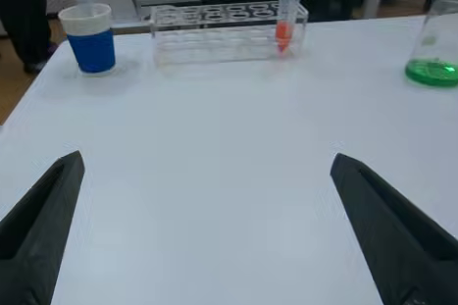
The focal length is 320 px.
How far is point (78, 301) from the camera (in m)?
0.236
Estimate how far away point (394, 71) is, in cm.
46.7
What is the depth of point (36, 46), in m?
2.116
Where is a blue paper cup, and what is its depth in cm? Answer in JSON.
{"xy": [84, 19], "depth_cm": 43.6}
